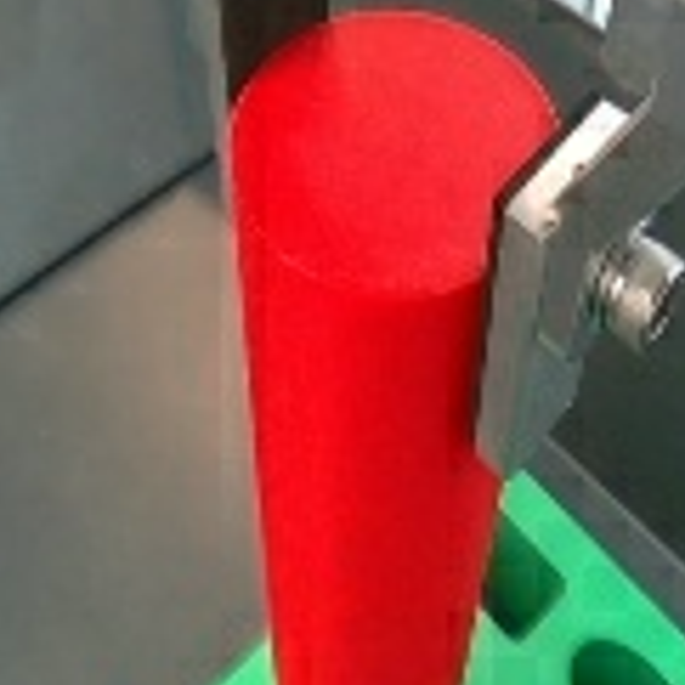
| distance camera to the surface at (450, 370) | 13.4 cm |
| lens-to-cylinder seen at (370, 410) distance | 13.6 cm |
| depth of the surface at (427, 336) | 12.8 cm |
| more remote of the surface at (336, 342) and the surface at (365, 501) | The surface at (365, 501) |
| range to the surface at (76, 336) | 51.6 cm |
| the surface at (110, 421) z distance from camera | 48.2 cm |
| the surface at (206, 291) z distance from camera | 53.6 cm |
